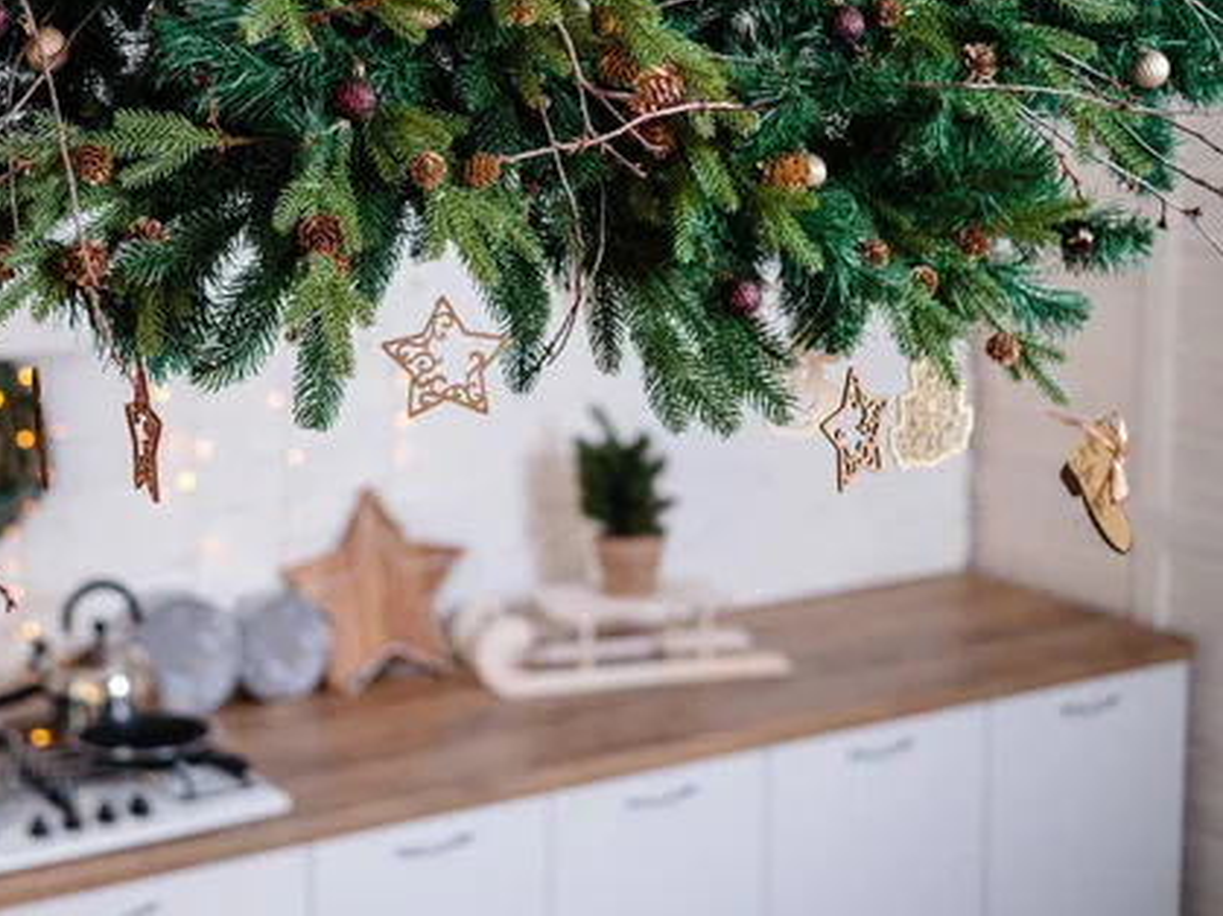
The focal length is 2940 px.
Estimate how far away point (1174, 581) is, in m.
4.63
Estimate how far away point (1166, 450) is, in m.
4.60
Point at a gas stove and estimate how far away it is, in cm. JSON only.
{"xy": [42, 818], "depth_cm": 385.9}
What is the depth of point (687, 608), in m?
4.52
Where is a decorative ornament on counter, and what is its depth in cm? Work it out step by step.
Pixel: (377, 596)
Endpoints: (366, 491), (386, 666)
Size in pixels = √((386 - 366)² + (666 - 491)²) = 176 px
Physical size ≈ 27.0 cm
Depth = focal length · physical size / size in pixels = 2940 · 27.0 / 176 = 451.0 cm
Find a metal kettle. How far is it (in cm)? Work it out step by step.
Pixel: (103, 666)
Endpoints: (94, 724), (115, 581)
Size in pixels = √((115 - 94)² + (724 - 581)²) = 145 px
Physical size ≈ 20.5 cm
Depth = focal length · physical size / size in pixels = 2940 · 20.5 / 145 = 415.7 cm
